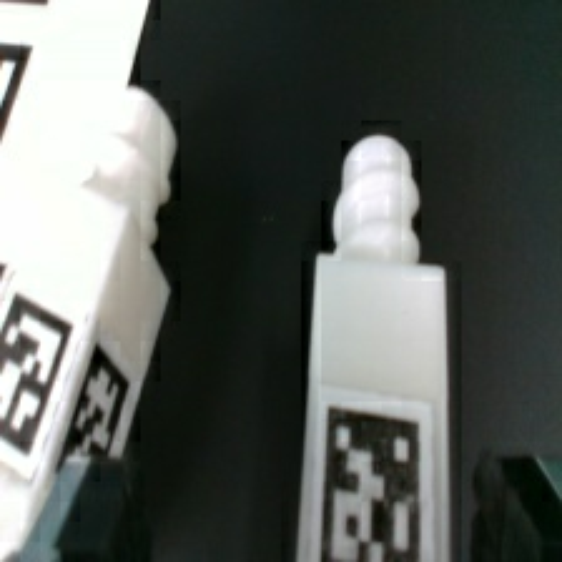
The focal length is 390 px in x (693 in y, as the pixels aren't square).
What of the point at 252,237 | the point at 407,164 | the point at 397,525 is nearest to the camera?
the point at 397,525

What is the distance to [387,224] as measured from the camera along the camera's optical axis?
99 millimetres

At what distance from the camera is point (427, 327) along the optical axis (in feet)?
0.285

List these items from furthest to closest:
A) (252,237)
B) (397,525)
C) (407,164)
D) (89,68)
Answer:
(89,68) > (252,237) > (407,164) > (397,525)

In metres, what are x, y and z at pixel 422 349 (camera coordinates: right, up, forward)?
(0.030, -0.009, 0.086)

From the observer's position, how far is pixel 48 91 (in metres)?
0.157

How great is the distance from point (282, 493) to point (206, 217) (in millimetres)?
59

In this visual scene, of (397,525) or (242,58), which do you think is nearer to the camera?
(397,525)

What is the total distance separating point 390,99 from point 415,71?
11mm

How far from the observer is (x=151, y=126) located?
122 millimetres

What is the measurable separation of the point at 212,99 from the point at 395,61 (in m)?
0.069

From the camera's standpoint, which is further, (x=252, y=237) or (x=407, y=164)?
(x=252, y=237)

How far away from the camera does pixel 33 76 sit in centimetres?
15.9

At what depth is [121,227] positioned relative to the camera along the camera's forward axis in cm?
10.3

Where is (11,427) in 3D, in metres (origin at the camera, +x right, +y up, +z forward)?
(-0.064, -0.020, 0.092)

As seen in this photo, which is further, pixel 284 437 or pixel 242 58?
pixel 242 58

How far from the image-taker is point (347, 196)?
4.14 inches

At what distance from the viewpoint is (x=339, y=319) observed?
0.089 metres

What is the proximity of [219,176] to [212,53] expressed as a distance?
3.3 centimetres

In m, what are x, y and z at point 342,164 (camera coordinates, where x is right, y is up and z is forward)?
(0.020, 0.022, 0.138)

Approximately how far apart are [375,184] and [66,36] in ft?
0.443

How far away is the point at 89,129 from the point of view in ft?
0.491
